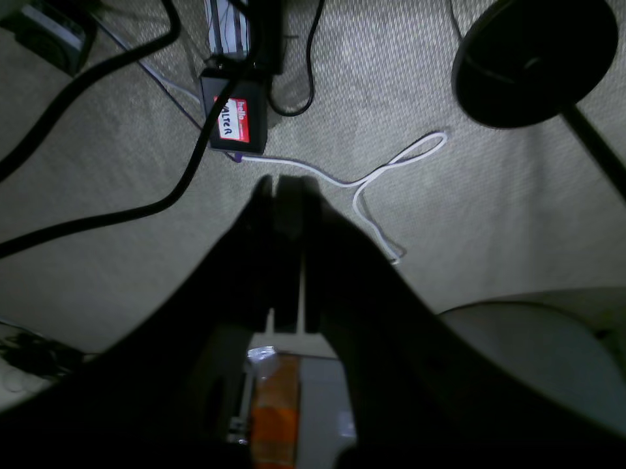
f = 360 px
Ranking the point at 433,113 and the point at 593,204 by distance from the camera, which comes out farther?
the point at 593,204

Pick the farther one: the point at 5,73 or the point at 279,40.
the point at 5,73

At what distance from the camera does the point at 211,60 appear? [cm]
about 53.0 centimetres

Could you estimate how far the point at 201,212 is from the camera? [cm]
about 87.8 centimetres

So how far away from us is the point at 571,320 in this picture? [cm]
about 109.6 centimetres

